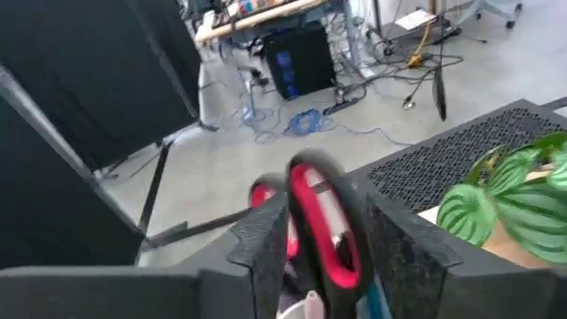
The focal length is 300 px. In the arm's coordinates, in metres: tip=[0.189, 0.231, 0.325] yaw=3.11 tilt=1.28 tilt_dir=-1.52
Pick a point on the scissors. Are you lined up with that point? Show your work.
Scissors: at (329, 268)
Spot straight below the gripper: (350, 278)
Offset right in the image ≈ -0.009 m
Offset up in the image ≈ 0.005 m
Image right, in the arm's axes = (cos(yaw), sin(yaw)) = (cos(3.11), sin(3.11)) = (-1.000, 0.032)
Image up, in the arm's axes = (-sin(yaw), cos(yaw)) = (-0.032, -1.000)
Move = offset right · image right + offset up · image up = -0.009 · (-1.000, 0.032) + 0.005 · (-0.032, -1.000) = (0.009, -0.005) m
New position = tip + move = (0.189, 0.231) + (0.009, -0.005) = (0.198, 0.226) m
Length of the move = √(0.009² + (-0.005)²) = 0.010 m
Lined up (within 0.02 m)? 0.010 < 0.02, so yes
